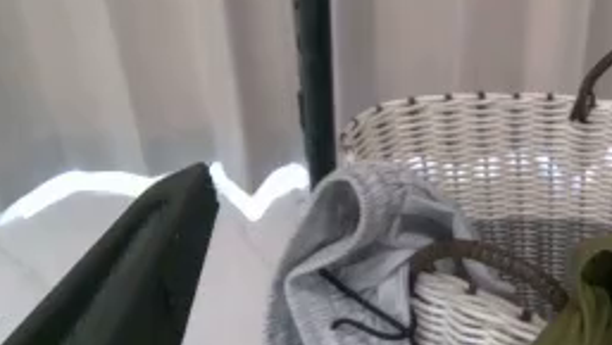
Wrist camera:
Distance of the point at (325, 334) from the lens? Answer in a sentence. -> The z-distance from the camera to the point at (325, 334) is 52.8 cm.
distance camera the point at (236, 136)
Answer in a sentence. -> The camera is separated from the point at (236, 136) by 140.8 cm.
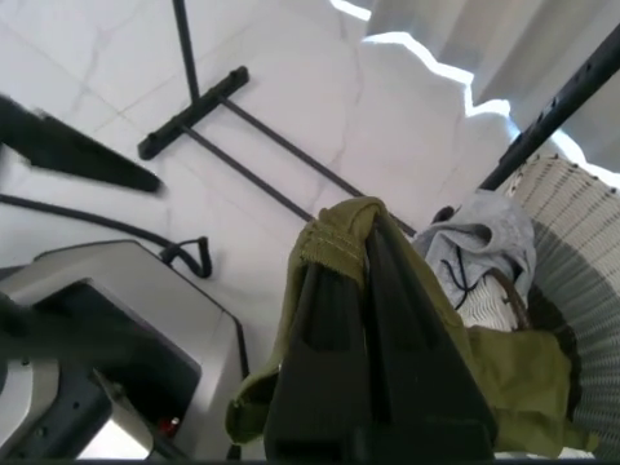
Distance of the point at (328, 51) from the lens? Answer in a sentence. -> The z-distance from the camera to the point at (328, 51) is 136.1 cm.
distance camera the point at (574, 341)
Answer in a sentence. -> The camera is separated from the point at (574, 341) by 84.3 cm.
